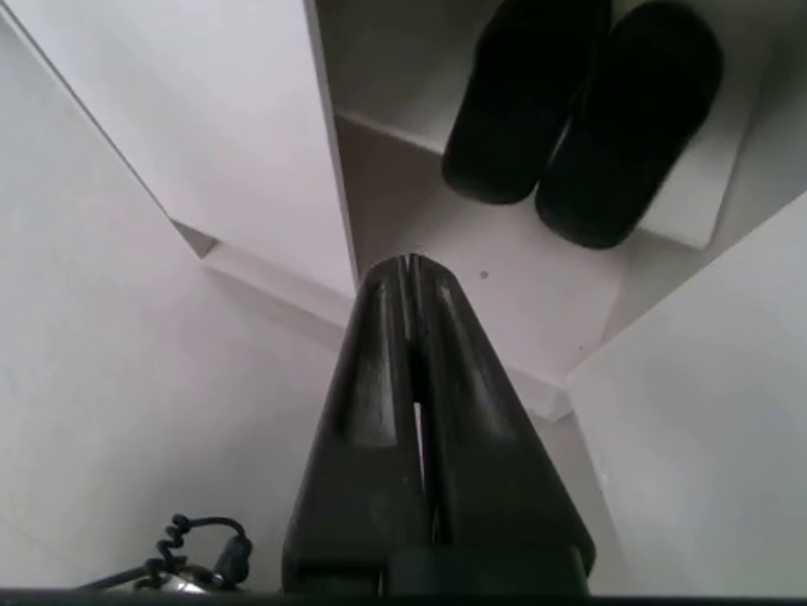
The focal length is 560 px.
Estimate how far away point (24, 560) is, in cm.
80.5
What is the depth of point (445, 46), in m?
0.505
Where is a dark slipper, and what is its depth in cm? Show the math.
Pixel: (543, 34)
Edge pixels: (474, 71), (569, 112)
Apparent size = √((569 - 474)² + (112 - 71)²) = 103 px
Actual size ≈ 8.7 cm
Depth = focal length · actual size / apparent size = 560 · 8.7 / 103 = 47.3 cm
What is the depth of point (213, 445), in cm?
81.5
